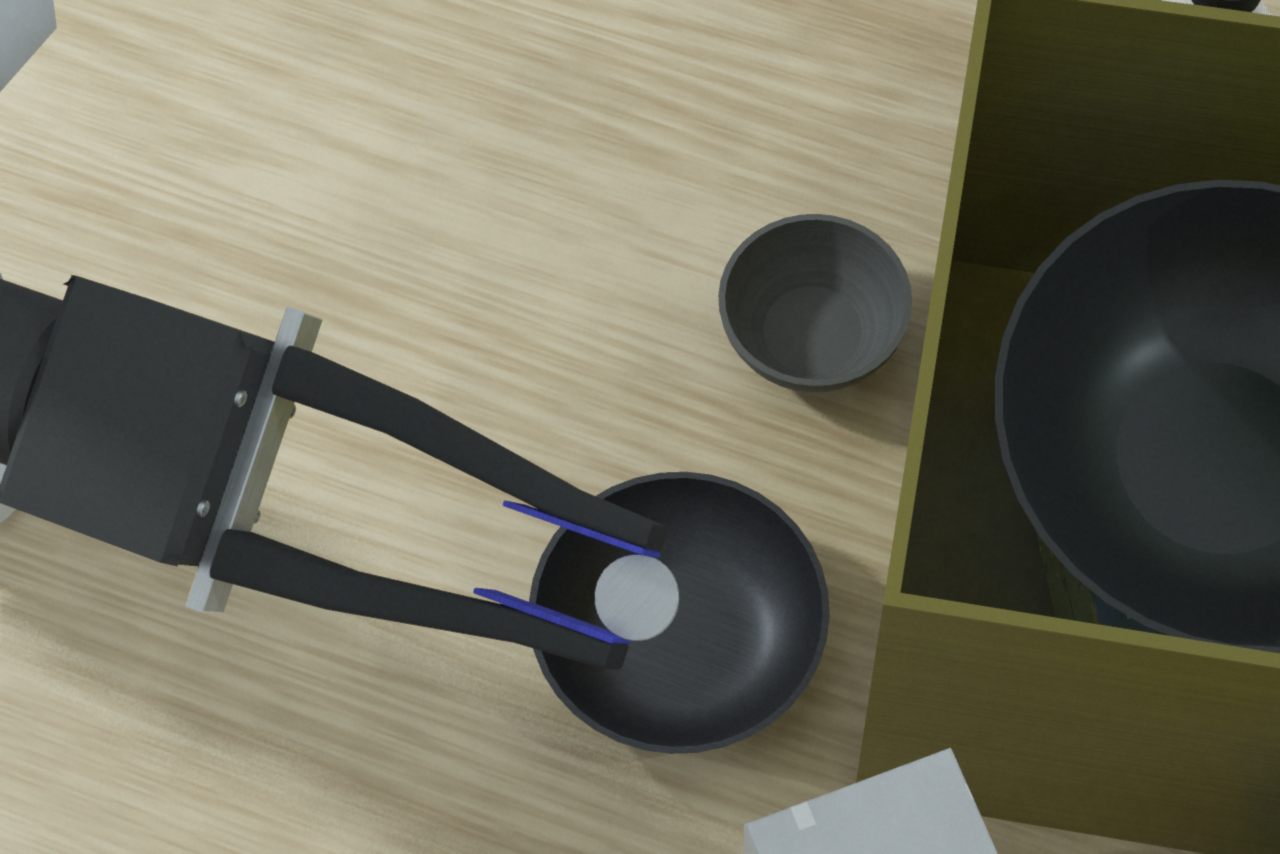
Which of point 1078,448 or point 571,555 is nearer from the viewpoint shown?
point 1078,448

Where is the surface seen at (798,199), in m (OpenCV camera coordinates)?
(0.073, -0.105, 1.240)

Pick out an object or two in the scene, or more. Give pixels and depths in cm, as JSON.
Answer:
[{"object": "coin", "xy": [636, 597], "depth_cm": 77.2}]

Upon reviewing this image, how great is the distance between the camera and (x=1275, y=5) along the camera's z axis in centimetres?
127.7

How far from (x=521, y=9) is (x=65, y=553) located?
1.113ft

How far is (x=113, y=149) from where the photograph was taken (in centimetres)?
126.1

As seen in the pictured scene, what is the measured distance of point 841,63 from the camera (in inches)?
50.01

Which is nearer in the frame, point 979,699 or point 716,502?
point 979,699

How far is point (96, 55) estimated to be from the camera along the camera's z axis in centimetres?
128.3

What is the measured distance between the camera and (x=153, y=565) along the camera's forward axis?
1.17 metres

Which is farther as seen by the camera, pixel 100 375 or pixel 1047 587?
pixel 1047 587

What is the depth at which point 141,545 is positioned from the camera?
0.79m

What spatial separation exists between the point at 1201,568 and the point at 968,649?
0.14 m

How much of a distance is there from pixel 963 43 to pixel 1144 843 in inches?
15.47

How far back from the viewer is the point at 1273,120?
107.1cm

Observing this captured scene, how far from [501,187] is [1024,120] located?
0.867 feet

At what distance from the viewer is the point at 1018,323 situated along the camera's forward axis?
3.348 ft

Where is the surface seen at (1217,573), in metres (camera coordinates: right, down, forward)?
(0.222, 0.056, 1.038)
